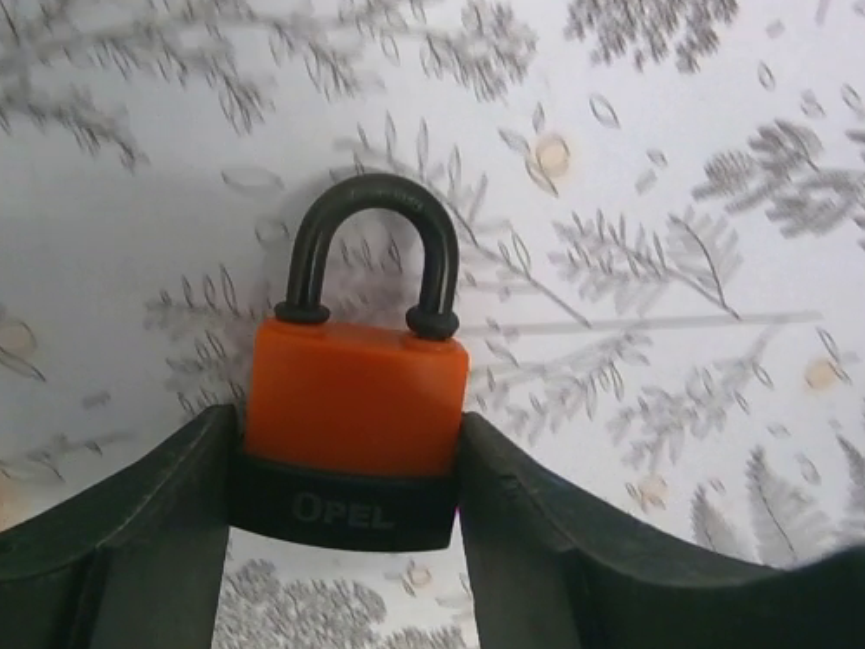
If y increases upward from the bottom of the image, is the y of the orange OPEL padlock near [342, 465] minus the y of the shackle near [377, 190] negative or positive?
Negative.

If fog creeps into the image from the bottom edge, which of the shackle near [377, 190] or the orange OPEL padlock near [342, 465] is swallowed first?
The orange OPEL padlock.

